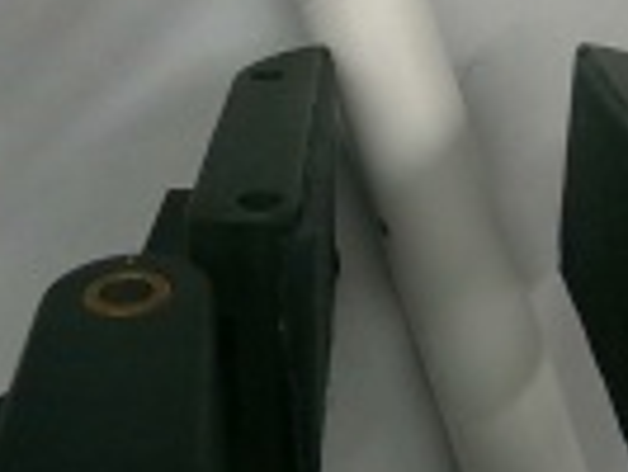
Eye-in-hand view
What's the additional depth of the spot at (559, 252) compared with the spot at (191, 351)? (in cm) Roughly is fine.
4

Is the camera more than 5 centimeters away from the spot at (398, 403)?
Yes.

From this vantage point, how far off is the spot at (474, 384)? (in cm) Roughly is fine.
10

